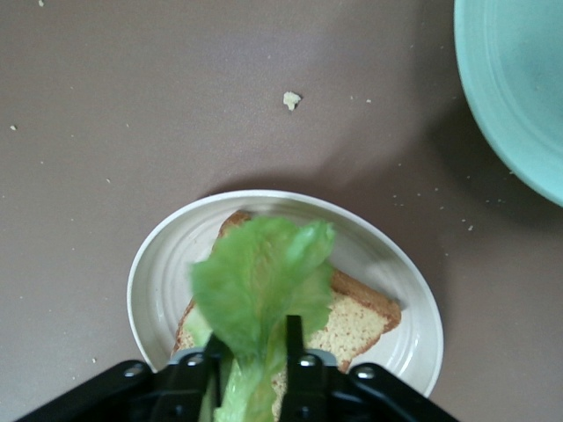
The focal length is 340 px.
How far do you reckon the surface at (279, 88) is from the surface at (73, 381)?
32.8 cm
Could you estimate how far the crumb near (290, 100) is from the camera?
18.1 cm
Where in the image do you see a lettuce leaf, and how far from the camera (in centimeters)?
(259, 285), 14.0 cm
From the camera, how far is the surface at (239, 44)?
17.8 cm
Locate a beige plate and estimate the distance from the camera (centimeters).
(159, 281), 23.1 cm
